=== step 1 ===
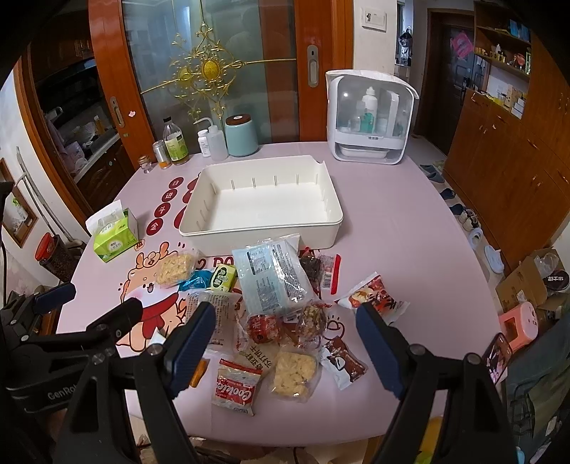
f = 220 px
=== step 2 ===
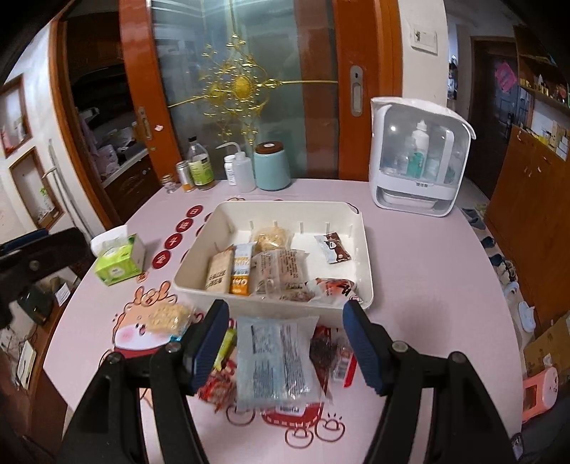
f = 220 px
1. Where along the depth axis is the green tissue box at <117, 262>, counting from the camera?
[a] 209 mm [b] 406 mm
[b] 406 mm
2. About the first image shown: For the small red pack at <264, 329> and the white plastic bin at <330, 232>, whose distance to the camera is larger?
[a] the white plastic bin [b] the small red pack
[a] the white plastic bin
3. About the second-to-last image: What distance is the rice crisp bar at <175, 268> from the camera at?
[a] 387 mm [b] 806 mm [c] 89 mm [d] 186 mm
[a] 387 mm
